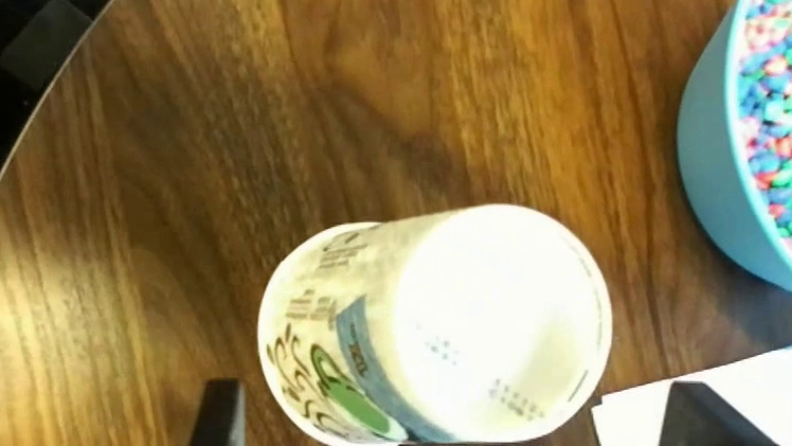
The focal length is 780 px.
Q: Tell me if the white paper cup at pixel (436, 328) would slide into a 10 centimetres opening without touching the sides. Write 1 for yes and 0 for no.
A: 1
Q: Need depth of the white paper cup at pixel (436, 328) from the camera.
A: In this image, the depth of the white paper cup at pixel (436, 328) is roughly 18.8 centimetres.
